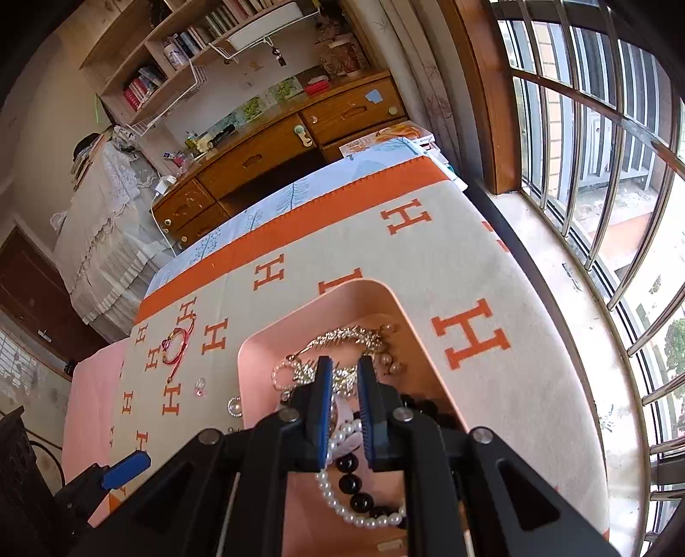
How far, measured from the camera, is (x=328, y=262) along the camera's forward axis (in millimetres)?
277

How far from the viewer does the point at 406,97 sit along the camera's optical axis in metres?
0.672

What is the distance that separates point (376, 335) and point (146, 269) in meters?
1.405

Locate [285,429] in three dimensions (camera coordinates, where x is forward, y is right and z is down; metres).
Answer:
(0.072, -0.018, 0.041)

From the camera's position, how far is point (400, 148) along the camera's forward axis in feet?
1.199

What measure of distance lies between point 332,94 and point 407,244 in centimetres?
75.5

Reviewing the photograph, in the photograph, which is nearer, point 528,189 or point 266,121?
point 528,189

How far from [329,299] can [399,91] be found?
845 millimetres

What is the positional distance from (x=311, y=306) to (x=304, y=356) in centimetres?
5.1

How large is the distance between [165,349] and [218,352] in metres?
0.142

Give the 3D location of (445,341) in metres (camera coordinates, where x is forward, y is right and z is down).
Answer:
(0.177, 0.074, 0.033)

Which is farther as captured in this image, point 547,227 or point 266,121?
point 266,121

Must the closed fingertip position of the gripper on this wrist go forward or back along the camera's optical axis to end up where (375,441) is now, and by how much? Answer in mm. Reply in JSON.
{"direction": "back", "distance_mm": 59}

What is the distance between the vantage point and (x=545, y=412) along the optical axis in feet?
0.384

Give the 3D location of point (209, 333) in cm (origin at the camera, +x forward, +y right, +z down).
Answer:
(30.2, -17.0, 4.9)

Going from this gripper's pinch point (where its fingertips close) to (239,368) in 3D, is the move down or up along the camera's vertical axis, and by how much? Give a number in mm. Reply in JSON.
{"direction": "down", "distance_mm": 19}

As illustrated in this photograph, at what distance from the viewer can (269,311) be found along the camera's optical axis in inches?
10.82

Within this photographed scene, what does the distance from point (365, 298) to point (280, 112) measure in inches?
35.58

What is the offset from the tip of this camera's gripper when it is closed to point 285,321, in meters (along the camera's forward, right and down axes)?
(0.066, -0.045, -0.017)

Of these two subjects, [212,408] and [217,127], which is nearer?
[212,408]

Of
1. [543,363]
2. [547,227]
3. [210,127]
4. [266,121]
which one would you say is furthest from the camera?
[210,127]

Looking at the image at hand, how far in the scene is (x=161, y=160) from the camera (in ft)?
3.323

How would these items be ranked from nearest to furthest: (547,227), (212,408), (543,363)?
(543,363), (212,408), (547,227)

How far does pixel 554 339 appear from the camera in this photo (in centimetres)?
13.8

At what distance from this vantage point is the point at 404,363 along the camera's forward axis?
177 millimetres

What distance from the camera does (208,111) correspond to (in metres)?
1.039

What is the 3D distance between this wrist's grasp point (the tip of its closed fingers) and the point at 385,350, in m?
0.069
